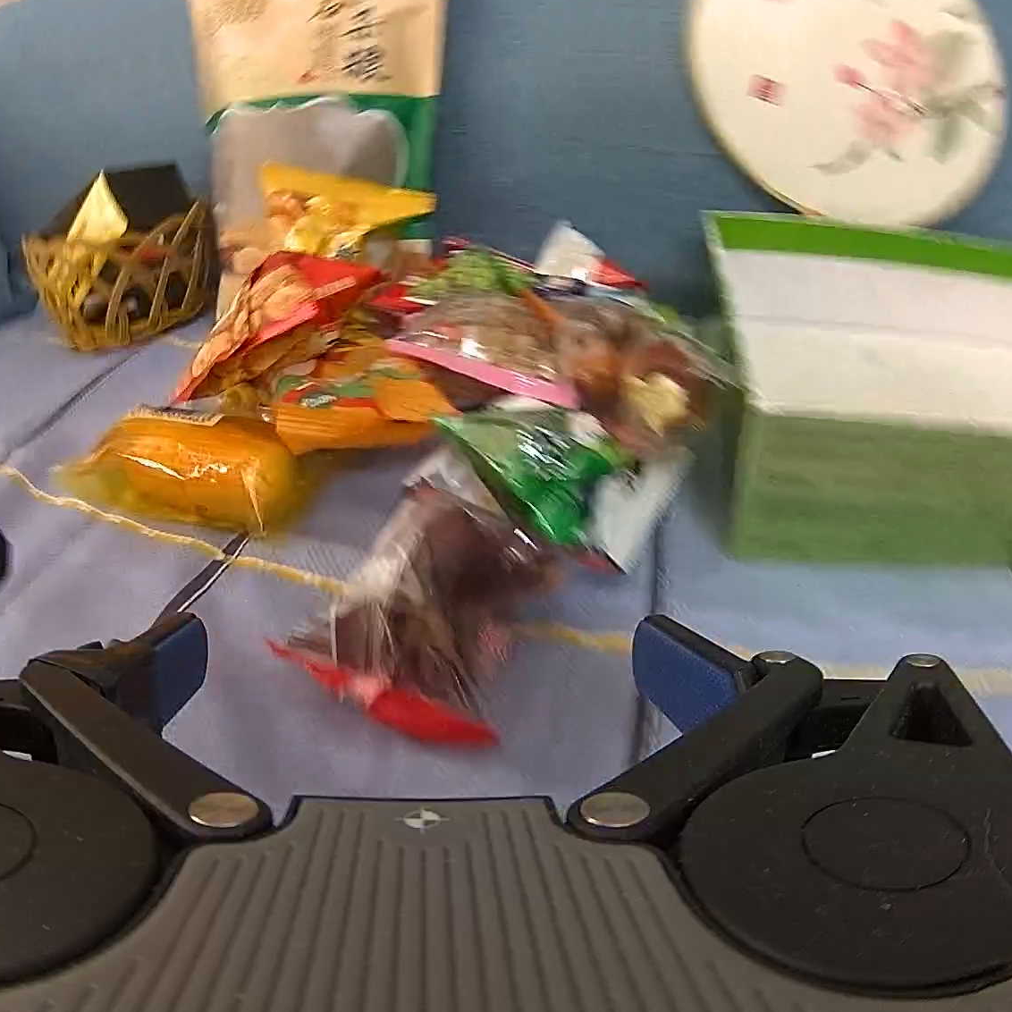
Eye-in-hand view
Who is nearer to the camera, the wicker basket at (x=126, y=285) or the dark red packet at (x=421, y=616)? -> The dark red packet is closer.
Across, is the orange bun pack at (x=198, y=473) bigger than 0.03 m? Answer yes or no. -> Yes.
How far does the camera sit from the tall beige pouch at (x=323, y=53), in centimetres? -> Maybe 33 cm.
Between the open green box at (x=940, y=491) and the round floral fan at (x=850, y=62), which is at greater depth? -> The round floral fan, it's more distant.
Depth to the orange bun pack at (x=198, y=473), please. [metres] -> I'd estimate 0.24 m.
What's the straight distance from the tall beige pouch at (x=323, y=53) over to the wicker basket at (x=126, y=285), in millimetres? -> Around 188 mm.
